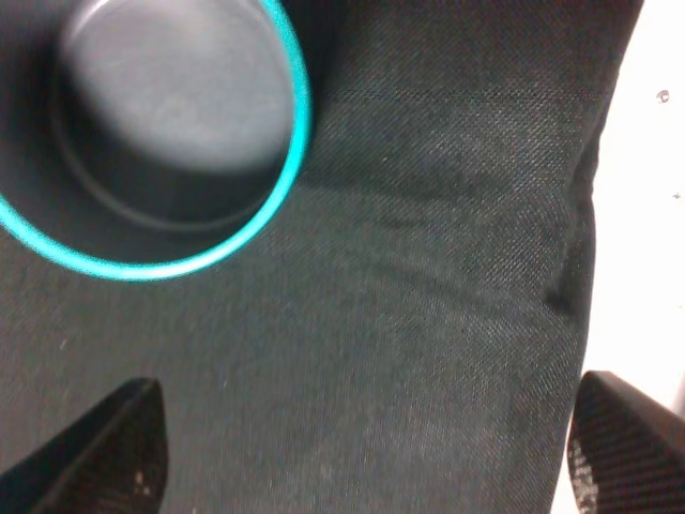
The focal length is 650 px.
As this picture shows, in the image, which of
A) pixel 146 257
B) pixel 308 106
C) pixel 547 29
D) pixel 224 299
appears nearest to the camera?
pixel 308 106

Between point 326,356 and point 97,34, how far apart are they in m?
0.17

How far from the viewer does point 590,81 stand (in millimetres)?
270

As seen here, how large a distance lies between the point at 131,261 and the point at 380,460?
0.16m

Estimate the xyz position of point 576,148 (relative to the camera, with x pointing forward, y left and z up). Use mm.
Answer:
(277, -99, 44)

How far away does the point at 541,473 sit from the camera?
0.32 metres

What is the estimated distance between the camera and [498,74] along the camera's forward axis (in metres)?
0.27

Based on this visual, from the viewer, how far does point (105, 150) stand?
272 mm

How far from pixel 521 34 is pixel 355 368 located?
16.0 cm

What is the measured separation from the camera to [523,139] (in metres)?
0.27

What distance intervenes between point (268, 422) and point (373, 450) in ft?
0.17

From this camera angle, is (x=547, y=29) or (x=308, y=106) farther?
(x=547, y=29)

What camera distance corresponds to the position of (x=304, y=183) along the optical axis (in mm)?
277

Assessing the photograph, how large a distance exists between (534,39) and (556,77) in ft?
0.06

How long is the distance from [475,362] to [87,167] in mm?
191

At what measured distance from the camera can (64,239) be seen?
8.96 inches

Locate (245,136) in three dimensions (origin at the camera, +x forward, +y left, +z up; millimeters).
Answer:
(271, 40, 49)

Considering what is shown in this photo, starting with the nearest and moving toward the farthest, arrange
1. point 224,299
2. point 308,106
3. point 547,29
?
point 308,106 < point 547,29 < point 224,299

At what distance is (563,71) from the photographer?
0.872 ft

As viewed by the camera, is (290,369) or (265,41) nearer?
(265,41)

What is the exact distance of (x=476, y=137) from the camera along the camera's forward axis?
273mm

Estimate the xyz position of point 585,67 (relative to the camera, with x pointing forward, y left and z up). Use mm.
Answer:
(268, -100, 76)
